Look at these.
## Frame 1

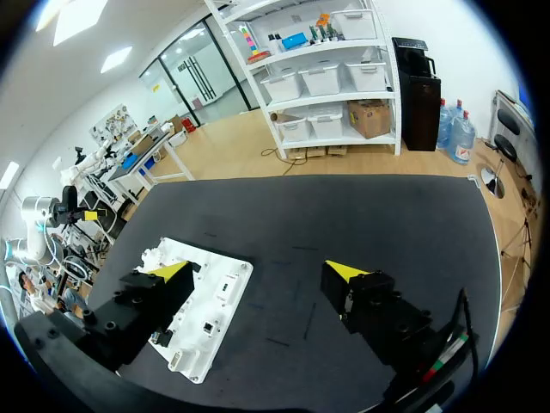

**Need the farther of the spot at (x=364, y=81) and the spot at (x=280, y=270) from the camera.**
spot at (x=364, y=81)

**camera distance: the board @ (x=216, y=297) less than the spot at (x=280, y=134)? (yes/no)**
Yes.

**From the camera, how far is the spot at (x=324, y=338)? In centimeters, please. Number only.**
18.6

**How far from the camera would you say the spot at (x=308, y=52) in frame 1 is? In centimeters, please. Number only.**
93.0

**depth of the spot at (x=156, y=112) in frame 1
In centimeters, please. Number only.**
328.7

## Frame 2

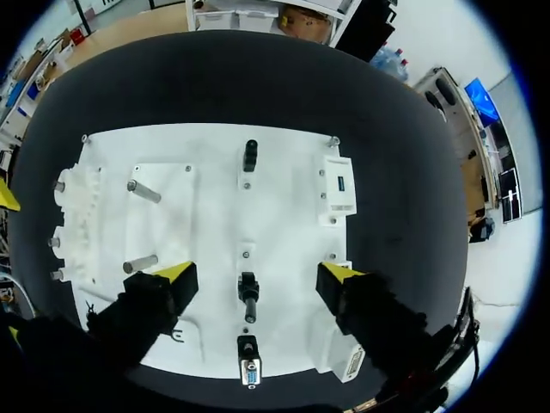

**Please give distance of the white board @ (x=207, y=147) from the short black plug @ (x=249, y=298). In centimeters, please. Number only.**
12.2

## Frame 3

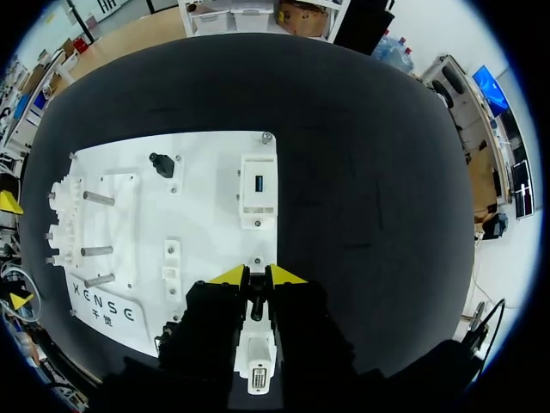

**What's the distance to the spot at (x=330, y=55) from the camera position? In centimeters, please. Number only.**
20.2

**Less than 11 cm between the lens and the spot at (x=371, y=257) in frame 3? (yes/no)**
No.

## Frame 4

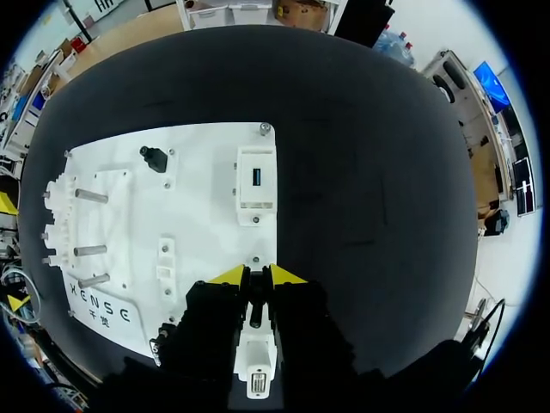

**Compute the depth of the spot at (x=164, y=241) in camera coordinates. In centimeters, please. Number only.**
13.2

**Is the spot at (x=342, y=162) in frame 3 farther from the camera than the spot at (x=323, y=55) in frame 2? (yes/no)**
No.

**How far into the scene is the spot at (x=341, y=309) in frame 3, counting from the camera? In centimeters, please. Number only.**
15.4

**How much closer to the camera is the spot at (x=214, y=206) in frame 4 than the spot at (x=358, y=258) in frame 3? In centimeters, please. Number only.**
2.3

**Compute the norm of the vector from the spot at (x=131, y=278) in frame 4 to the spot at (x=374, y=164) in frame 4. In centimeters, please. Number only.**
26.8

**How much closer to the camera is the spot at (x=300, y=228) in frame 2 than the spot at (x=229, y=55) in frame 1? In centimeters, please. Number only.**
209.4

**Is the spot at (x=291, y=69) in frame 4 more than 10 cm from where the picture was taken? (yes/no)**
Yes.

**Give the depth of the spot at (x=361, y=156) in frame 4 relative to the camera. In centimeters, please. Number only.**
16.4

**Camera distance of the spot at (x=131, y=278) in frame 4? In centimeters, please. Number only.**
12.5

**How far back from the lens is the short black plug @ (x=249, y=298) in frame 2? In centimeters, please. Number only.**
9.9

